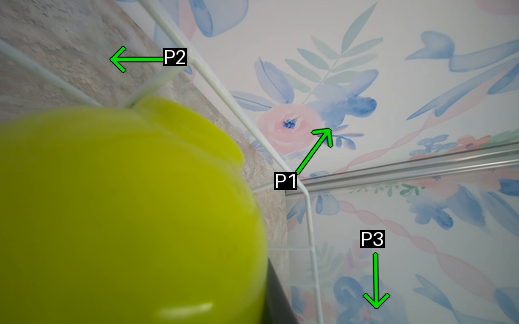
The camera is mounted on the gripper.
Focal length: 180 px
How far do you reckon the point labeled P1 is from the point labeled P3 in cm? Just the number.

36

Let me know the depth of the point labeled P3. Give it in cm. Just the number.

38

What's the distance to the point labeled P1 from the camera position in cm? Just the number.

35

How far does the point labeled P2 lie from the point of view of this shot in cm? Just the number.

16

